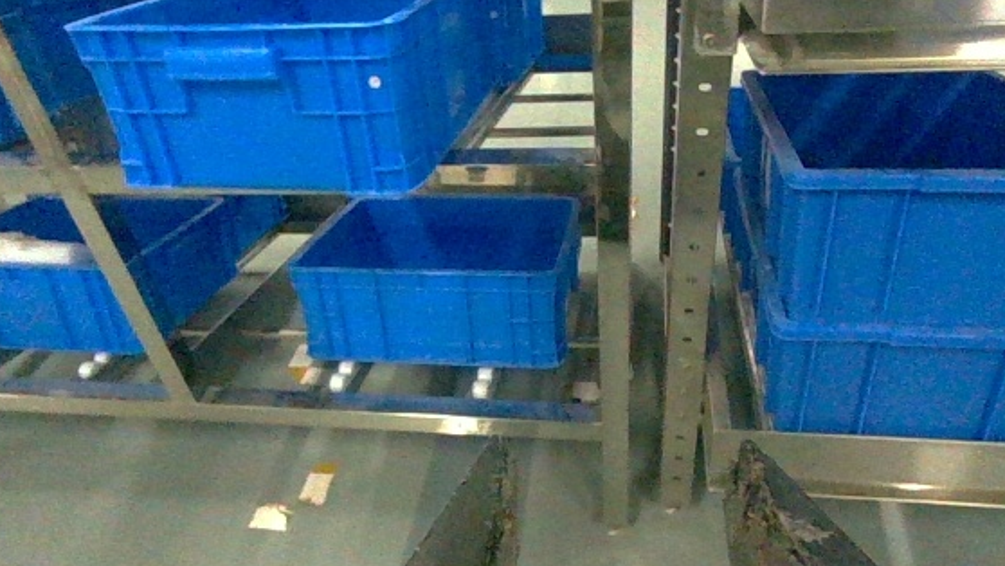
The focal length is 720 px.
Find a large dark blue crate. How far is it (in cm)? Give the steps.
Location: (418, 280)
Edge pixels: (294, 282), (575, 282)
Span in the image = 575 − 294 = 281 px
Physical span ≈ 42.4 cm
Depth = focal length × physical span ÷ span in the image = 720 × 42.4 ÷ 281 = 108.6 cm
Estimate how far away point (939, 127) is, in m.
1.082
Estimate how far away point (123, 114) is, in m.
0.691
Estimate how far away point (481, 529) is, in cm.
7.9
